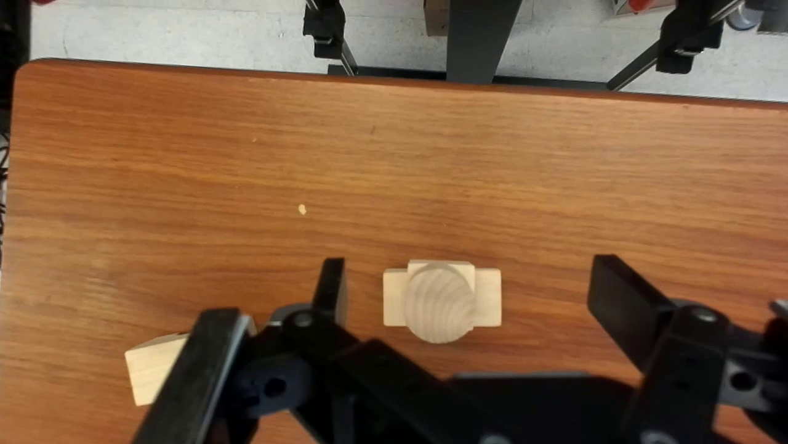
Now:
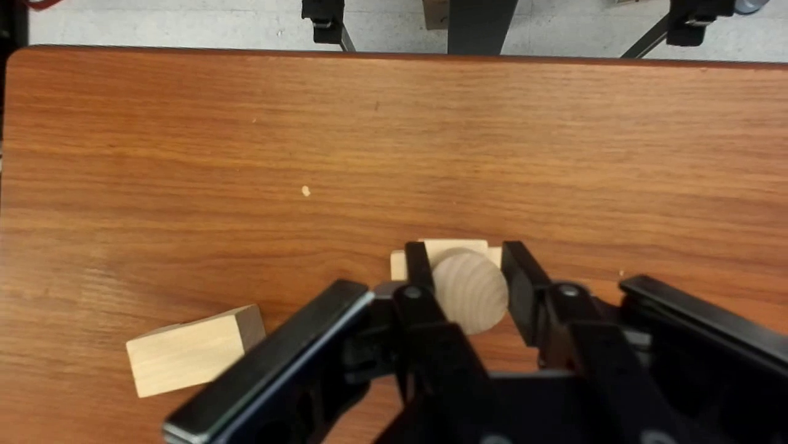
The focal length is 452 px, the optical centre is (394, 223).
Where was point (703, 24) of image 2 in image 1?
[691, 55]
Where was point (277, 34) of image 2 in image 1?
[279, 36]
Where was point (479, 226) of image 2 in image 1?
[467, 248]
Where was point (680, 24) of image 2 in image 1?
[669, 52]
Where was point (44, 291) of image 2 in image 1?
[46, 298]
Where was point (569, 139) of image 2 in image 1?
[556, 167]
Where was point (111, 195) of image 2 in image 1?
[113, 207]
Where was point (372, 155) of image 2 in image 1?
[367, 176]
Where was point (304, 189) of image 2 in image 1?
[300, 207]
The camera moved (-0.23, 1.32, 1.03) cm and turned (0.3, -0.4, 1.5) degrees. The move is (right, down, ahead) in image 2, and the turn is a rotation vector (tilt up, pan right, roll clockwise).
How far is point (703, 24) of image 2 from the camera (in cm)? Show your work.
Match in image 1: (691, 55)
Lens distortion: small
Without the rotation = (691, 55) rotated by (-0.3, 0.4, -1.5) degrees = (690, 49)
Disparity in y = 49 - 24 = 25 px
Pixels from centre = 49 - 223 = -174 px
Depth = (focal length * move down - pixels from centre * move ahead) / disparity = (452 * 1.32 - (-174) * 1.03) / 25 = (596.64 - (-179.22)) / 25 = 775.86 / 25 = 31.0 cm
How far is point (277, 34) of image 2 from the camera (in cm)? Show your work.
Match in image 1: (279, 36)
Lens distortion: small
Without the rotation = (279, 36) rotated by (-0.3, 0.4, -1.5) degrees = (278, 42)
Disparity in y = 42 - 34 = 8 px, too small to triangulate
Estimated depth ~ 102.9 cm
